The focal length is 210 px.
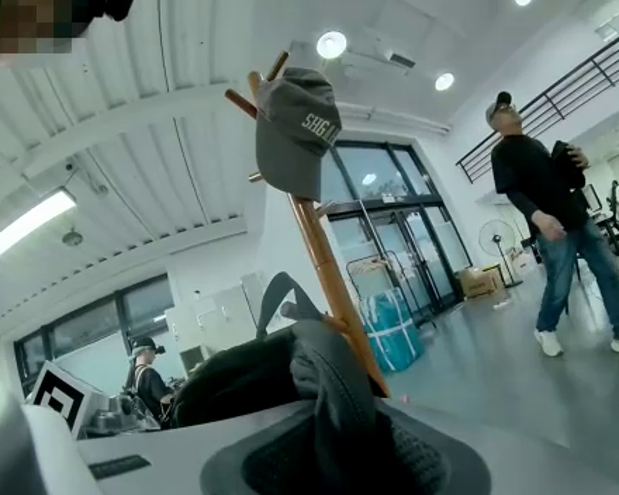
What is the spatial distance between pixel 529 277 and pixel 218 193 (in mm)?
5628

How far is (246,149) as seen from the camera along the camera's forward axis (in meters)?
1.92

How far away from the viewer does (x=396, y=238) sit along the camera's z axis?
4.13 m

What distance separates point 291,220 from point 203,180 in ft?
4.74

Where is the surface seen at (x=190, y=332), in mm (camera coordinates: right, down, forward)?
(-1304, 847, 2066)

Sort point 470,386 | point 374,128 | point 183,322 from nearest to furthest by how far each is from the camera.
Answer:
point 470,386, point 183,322, point 374,128

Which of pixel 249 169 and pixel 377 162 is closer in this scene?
pixel 249 169

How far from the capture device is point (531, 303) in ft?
5.97

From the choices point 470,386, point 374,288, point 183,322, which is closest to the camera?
point 470,386

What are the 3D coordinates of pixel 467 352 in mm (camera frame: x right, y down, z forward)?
(1580, 1006, 1584)

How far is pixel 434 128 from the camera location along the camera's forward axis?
5287 mm

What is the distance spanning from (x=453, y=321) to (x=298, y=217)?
11.810 feet

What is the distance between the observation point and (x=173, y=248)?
2.77m

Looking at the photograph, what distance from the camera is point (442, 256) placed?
421.5cm

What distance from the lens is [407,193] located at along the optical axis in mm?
4760

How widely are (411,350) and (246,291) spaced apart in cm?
203.3

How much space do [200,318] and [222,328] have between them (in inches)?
10.73

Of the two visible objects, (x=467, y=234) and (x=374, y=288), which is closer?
(x=374, y=288)

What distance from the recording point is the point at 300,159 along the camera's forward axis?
1.013ft

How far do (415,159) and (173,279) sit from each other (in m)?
6.11

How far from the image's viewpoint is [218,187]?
8.010 ft

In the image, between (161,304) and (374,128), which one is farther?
(374,128)

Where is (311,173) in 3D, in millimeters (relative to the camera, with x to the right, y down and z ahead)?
(1, -110, 319)
